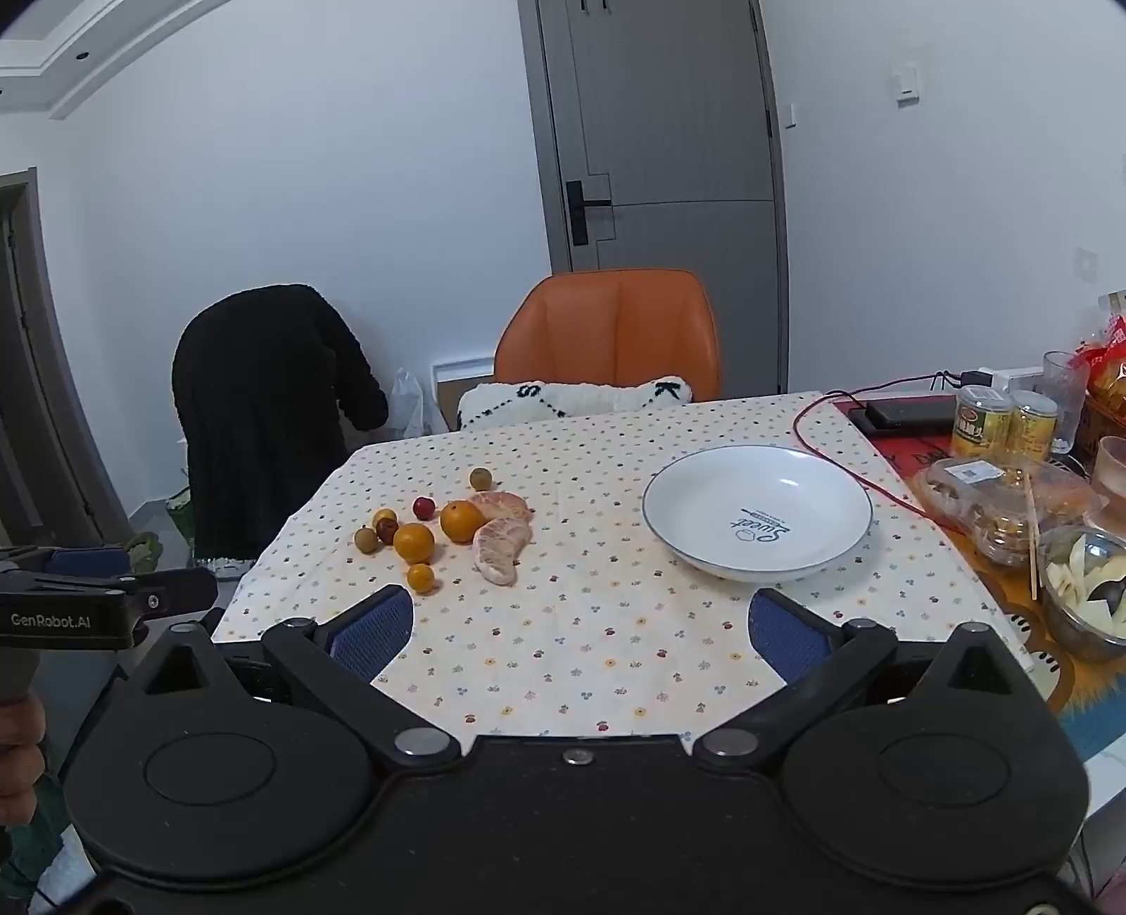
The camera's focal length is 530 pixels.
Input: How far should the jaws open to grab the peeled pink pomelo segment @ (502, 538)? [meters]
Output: 0.043 m
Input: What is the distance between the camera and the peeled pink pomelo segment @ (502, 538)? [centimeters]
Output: 48.7 cm
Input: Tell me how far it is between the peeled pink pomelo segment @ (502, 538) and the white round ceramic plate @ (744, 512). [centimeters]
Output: 23.3 cm
